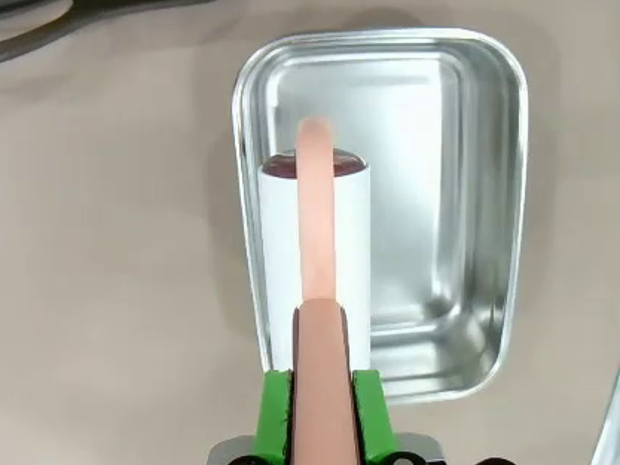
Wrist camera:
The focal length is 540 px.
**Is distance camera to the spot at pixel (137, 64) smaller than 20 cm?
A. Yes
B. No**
B.

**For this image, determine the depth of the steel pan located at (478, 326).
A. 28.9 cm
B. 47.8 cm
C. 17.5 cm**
A.

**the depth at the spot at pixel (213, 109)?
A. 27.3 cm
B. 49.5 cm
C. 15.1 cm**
A.

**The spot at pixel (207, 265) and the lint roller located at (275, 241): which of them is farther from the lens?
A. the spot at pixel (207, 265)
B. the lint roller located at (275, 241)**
A.

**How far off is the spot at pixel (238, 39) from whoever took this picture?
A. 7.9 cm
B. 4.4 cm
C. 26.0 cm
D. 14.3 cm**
C.

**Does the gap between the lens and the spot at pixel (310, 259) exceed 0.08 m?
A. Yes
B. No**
A.

